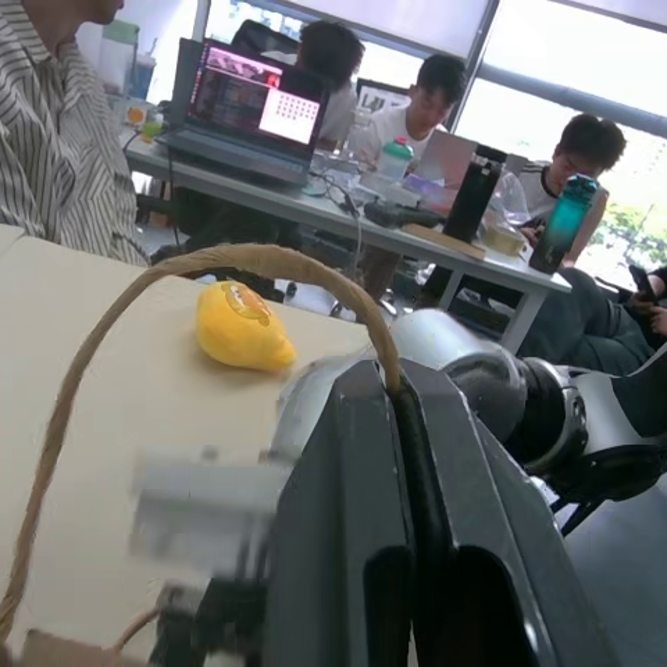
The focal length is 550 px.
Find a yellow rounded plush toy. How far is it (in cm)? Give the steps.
Pixel: (242, 334)
Edges: (201, 293), (279, 370)
Size in pixels = sqrt((279 - 201)^2 + (370 - 293)^2) = 110 px
True size: about 10.2 cm
Distance from the camera = focal length * true size / size in pixels = 550 * 10.2 / 110 = 51.0 cm
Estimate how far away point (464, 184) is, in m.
1.23
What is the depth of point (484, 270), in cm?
120.6
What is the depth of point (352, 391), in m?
0.08
